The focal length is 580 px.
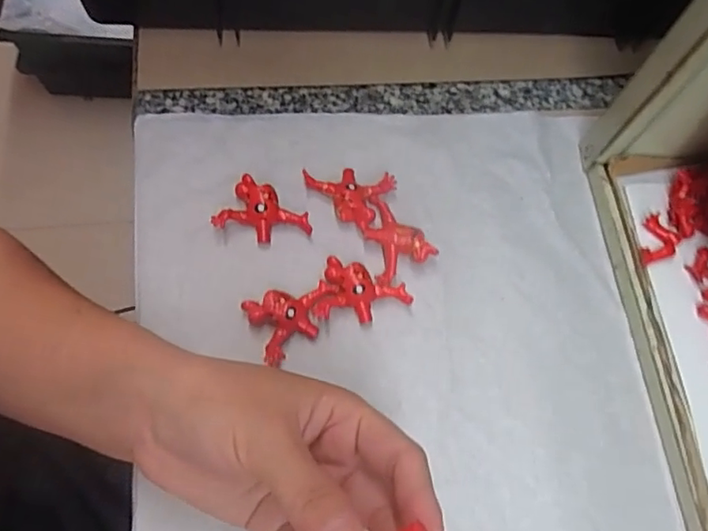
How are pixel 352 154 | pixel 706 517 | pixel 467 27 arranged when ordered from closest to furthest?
pixel 706 517 < pixel 352 154 < pixel 467 27

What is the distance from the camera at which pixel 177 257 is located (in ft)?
0.988

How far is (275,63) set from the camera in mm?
344

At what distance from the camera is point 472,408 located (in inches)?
11.23

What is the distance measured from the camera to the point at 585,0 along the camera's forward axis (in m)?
0.339

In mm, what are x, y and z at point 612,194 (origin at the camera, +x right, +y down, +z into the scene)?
(147, -40, 322)

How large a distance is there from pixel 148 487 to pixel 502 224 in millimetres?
220

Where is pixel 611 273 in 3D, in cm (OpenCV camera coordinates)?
(14.2, 0.5, 31.4)

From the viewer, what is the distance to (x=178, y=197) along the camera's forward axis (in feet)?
1.016

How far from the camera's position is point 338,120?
13.15 inches

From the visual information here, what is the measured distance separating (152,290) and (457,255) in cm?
16.0

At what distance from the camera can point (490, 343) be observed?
0.980ft

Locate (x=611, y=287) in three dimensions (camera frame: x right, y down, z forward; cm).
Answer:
(14.1, 1.2, 31.2)

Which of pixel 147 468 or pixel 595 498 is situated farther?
pixel 595 498

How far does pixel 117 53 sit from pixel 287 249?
2.758 feet

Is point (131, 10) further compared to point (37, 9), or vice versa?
point (37, 9)

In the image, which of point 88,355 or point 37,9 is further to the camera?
point 37,9

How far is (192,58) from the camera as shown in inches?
13.41

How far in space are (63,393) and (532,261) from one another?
0.779ft

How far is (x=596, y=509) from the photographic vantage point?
0.882 ft

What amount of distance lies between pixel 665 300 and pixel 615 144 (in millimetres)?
88

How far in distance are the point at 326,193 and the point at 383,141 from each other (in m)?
0.048

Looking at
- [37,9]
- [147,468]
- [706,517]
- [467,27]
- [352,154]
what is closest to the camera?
[147,468]
